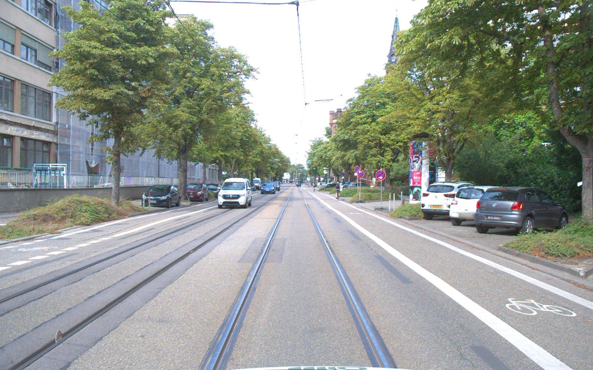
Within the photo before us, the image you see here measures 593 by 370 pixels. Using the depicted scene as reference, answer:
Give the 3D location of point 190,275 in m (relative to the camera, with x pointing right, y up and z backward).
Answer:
(-1.80, -1.44, -8.06)

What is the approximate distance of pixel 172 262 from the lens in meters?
9.52

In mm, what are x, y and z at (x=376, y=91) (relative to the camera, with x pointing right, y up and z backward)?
(6409, 7339, -42292)

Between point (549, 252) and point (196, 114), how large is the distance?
91.7 feet

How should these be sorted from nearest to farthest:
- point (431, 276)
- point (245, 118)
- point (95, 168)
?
point (431, 276) < point (95, 168) < point (245, 118)

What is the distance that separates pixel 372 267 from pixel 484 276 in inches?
75.4

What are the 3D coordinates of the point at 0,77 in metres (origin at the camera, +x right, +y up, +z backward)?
(-22.16, 7.35, -36.77)

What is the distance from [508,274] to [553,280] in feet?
2.33

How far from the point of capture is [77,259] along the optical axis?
996cm

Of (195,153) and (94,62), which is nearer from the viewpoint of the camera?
(94,62)

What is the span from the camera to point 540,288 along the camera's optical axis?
7652 mm

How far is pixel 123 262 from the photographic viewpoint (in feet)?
30.8

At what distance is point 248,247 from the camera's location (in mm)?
11586

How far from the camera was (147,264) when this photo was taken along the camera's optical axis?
9.19 m

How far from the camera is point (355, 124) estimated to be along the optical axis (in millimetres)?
43927

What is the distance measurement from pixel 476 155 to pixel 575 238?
67.4 ft

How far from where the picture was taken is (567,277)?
8.68 metres

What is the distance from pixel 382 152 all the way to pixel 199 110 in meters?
17.4

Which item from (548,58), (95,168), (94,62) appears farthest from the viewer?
(95,168)

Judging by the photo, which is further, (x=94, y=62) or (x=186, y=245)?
(x=94, y=62)

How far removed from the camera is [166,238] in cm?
1343

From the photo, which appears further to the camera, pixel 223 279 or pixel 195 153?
pixel 195 153

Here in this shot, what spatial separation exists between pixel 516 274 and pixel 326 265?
3346 millimetres
